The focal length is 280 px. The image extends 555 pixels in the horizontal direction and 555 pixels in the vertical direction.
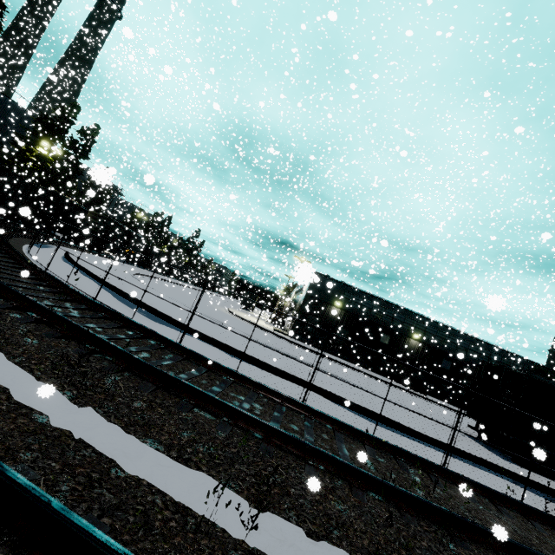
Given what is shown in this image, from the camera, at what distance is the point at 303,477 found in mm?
3730

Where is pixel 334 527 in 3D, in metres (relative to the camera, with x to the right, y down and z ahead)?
(0.64, 2.82, 3.13)

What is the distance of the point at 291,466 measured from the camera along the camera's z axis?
3852 mm

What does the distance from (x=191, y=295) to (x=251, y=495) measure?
115 ft

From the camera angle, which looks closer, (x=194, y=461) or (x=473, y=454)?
(x=194, y=461)

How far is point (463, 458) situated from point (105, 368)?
11.6 metres

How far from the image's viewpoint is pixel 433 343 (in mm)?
31094

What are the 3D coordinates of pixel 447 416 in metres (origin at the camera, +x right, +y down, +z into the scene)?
(12.57, 10.27, 20.47)

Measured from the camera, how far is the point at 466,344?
1233 inches

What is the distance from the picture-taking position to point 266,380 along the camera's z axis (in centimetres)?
860

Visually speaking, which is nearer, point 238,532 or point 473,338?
point 238,532

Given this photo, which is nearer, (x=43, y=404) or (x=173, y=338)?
(x=43, y=404)

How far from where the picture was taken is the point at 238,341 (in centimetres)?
1278

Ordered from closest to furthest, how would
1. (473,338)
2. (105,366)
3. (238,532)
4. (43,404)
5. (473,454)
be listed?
(238,532), (43,404), (105,366), (473,454), (473,338)

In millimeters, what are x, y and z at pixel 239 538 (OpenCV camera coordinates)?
(-343, 2371, 2525)

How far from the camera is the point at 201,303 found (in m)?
31.0

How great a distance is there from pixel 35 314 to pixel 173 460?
4.70 metres

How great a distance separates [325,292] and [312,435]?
1045 inches

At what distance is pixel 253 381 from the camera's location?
651 cm

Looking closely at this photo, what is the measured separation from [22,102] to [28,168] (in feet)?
115

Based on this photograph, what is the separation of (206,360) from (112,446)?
374cm

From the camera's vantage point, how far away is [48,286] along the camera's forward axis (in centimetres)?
832

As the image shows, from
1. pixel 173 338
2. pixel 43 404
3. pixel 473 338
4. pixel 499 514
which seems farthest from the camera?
pixel 473 338
